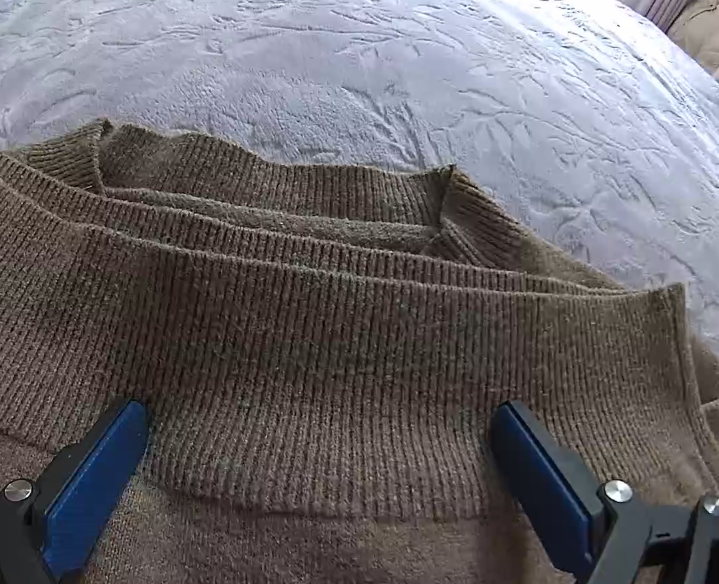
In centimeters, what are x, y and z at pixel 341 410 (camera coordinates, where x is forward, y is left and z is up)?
(9.5, 0.4, -2.8)

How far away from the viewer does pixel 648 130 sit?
0.239m

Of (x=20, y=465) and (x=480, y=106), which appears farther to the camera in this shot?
(x=480, y=106)

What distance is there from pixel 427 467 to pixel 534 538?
1.45 inches

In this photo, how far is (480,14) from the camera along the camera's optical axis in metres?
0.275

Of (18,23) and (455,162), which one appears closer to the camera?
(455,162)

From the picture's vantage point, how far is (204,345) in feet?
0.304

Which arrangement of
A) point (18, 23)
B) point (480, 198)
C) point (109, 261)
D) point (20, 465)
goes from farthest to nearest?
point (18, 23)
point (480, 198)
point (109, 261)
point (20, 465)

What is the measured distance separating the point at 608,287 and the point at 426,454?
0.311 ft

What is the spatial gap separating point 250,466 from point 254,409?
14 mm

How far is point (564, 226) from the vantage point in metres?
0.152

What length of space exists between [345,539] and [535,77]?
0.271m

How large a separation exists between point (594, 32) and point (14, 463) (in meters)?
0.593

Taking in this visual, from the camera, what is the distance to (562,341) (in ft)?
0.366

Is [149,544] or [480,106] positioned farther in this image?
[480,106]

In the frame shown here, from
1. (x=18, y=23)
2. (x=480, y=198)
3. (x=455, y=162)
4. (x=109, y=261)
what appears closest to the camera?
(x=109, y=261)

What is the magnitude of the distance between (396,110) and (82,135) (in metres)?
0.122

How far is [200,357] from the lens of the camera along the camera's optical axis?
9.2 centimetres

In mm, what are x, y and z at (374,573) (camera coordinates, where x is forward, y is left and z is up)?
(75, -5, -62)

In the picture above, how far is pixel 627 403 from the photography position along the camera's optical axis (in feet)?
0.369

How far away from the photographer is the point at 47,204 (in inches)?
3.80

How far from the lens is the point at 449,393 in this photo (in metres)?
0.103

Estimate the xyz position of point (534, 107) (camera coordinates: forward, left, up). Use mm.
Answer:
(198, -100, 102)
